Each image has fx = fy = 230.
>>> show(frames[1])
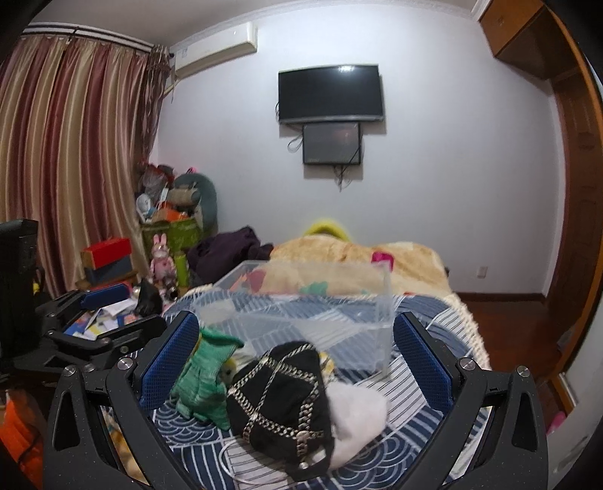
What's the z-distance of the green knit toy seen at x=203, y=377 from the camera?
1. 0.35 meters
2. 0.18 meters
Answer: 2
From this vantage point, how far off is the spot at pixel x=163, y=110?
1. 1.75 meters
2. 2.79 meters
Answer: 1
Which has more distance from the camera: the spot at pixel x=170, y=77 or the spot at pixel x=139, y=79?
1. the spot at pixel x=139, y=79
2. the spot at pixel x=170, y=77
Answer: 2
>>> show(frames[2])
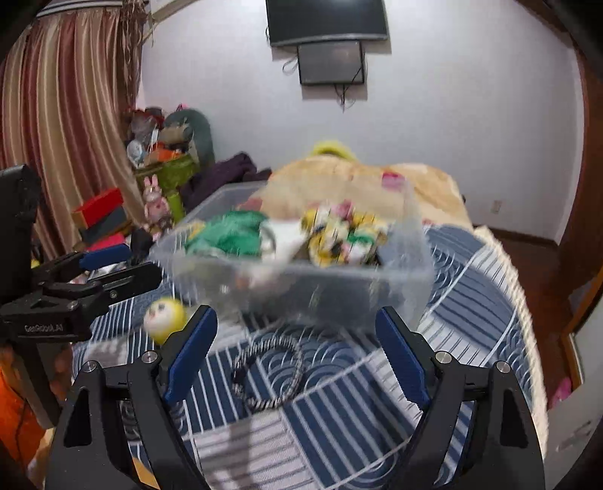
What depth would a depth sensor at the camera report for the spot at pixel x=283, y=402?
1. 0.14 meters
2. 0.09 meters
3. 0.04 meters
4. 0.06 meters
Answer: 1
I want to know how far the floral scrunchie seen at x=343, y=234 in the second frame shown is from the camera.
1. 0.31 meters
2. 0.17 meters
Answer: 2
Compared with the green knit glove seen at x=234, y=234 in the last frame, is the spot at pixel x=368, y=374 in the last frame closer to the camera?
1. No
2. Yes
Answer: 2
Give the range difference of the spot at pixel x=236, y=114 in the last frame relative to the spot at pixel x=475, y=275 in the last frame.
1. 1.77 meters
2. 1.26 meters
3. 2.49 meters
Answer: 2
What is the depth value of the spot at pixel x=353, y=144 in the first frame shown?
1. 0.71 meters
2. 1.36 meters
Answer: 2
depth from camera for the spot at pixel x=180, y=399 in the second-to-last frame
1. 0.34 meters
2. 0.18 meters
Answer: 2
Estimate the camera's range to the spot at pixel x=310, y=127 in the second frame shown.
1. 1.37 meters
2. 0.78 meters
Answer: 1
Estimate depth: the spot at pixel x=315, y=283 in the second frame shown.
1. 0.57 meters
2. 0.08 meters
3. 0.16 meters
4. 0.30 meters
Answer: 3
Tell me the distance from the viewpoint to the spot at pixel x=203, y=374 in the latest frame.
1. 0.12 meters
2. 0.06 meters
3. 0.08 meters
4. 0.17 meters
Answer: 4
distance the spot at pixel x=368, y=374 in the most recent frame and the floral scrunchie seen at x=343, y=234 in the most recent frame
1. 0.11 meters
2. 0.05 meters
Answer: 1
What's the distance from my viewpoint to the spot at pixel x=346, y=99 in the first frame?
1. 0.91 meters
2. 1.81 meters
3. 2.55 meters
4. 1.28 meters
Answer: 4
